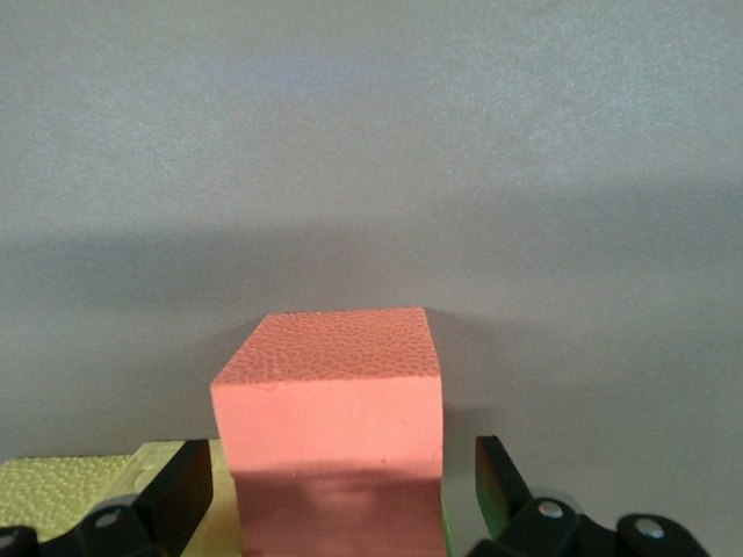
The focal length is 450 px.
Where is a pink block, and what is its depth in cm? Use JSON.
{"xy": [329, 414], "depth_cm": 11.9}
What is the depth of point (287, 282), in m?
0.169
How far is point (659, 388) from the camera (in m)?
0.173
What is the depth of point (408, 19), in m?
0.147
